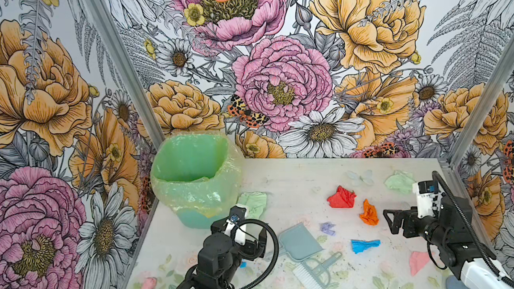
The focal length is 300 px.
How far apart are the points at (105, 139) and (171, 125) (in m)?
0.292
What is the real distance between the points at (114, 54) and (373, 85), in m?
0.810
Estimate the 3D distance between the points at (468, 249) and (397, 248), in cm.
38.8
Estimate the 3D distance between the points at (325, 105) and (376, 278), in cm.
61.3
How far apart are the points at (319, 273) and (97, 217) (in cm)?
65.4
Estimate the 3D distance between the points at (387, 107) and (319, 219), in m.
0.478
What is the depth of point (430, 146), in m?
1.236
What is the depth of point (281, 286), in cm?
89.5
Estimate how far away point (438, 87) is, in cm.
103.0
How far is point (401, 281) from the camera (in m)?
0.912
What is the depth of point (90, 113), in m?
0.798
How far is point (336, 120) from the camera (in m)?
1.123
